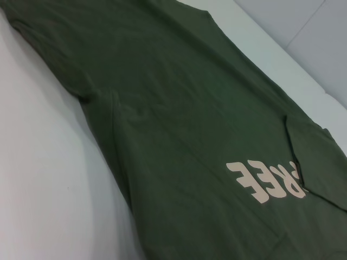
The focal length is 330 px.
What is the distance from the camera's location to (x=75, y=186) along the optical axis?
0.777ft

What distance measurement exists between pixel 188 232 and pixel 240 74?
0.395 m

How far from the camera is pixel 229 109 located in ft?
1.545

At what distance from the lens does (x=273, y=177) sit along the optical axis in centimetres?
39.6

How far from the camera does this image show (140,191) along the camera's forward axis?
24.5 centimetres

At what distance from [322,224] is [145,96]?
0.250 metres

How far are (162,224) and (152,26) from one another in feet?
1.282

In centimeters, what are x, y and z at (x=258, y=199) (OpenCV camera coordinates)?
(9.2, 6.9, 34.4)

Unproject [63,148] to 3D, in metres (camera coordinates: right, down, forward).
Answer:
(-0.083, 0.012, 0.257)

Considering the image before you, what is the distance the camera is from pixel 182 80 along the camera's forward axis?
457 millimetres

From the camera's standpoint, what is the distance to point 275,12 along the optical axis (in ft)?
3.407

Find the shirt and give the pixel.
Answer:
[179, 108]

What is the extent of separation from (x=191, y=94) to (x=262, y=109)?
0.157 metres

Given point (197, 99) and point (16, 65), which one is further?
point (197, 99)

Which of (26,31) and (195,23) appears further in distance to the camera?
(195,23)

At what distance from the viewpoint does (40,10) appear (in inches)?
15.41

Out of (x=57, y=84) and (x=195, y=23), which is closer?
(x=57, y=84)

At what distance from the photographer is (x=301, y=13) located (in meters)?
0.979
